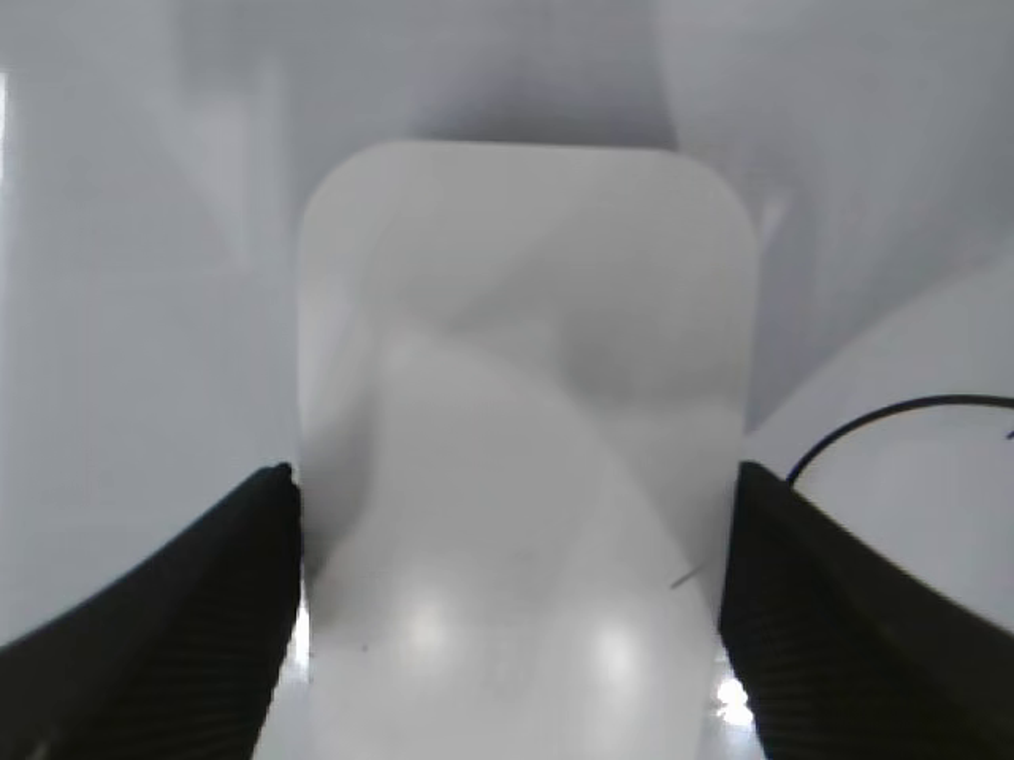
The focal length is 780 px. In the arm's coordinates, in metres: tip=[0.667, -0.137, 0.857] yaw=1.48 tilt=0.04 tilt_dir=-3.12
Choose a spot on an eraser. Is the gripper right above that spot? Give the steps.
Eraser: pixel (523, 445)
Going straight down, the gripper lands at: (503, 514)
Offset right in the picture ≈ 0.003 m
Offset up in the picture ≈ 0.015 m
Picture right, in the arm's axes = (cos(yaw), sin(yaw)) = (cos(1.48), sin(1.48)) = (0.091, 0.996)
Picture up, in the arm's axes = (-sin(yaw), cos(yaw)) = (-0.996, 0.091)
Move = offset right × picture right + offset up × picture up = 0.003 × (0.091, 0.996) + 0.015 × (-0.996, 0.091) = (-0.015, 0.004) m
New position = tip + move = (0.667, -0.137) + (-0.015, 0.004) = (0.652, -0.133) m
Length of the move = √((-0.015)² + 0.004²) = 0.016 m
Lined up (within 0.02 m)? 0.016 < 0.02, so yes
